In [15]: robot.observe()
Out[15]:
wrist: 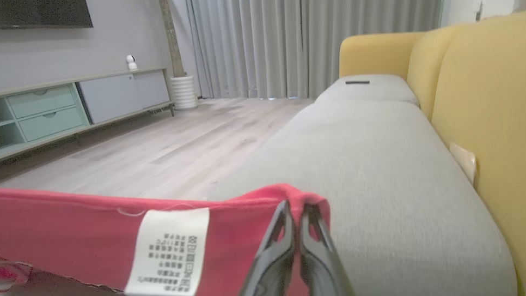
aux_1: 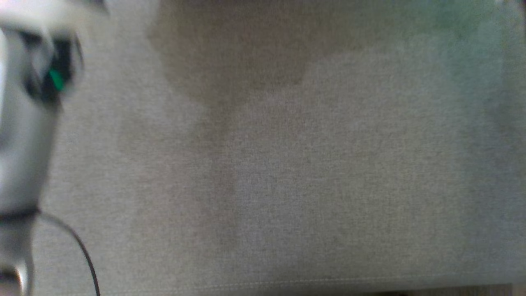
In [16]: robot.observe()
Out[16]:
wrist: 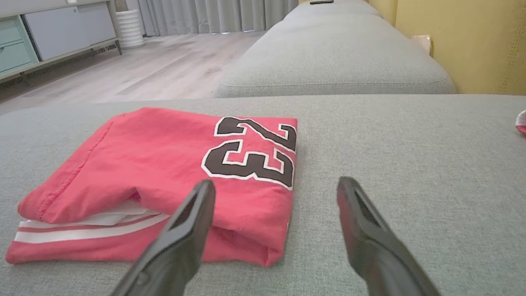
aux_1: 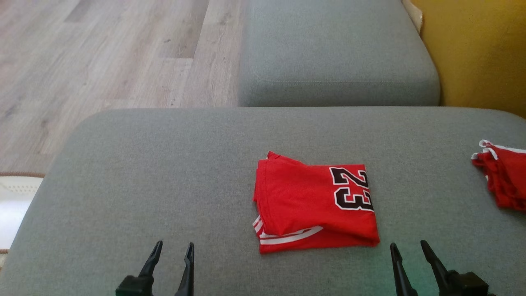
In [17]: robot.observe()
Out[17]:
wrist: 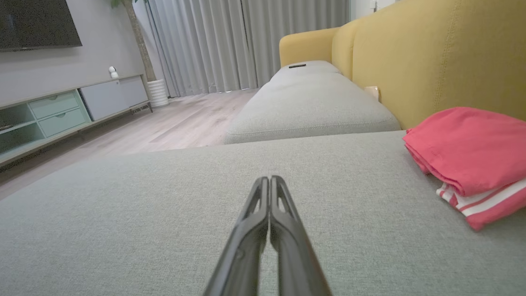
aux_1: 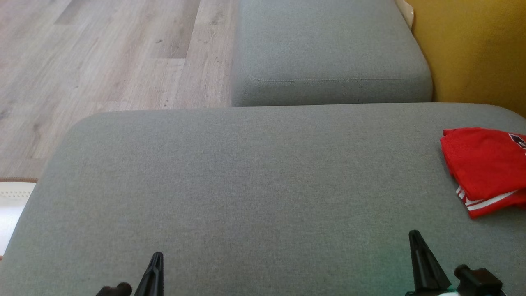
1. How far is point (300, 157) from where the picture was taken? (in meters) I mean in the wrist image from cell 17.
0.39 m
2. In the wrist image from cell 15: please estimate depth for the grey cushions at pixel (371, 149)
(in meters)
0.66 m
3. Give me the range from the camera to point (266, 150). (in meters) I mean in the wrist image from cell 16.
0.25 m
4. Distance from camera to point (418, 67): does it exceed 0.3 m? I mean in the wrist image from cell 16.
Yes
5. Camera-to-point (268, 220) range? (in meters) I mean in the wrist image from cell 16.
0.20 m
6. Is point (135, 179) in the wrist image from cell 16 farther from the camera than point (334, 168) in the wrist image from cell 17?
No
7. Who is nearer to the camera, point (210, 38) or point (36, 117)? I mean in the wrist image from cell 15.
Point (36, 117)
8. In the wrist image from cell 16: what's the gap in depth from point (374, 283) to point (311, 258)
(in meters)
0.12 m
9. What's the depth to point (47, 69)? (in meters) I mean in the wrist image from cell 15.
2.29 m
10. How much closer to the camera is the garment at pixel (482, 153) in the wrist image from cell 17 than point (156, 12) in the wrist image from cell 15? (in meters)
3.11 m
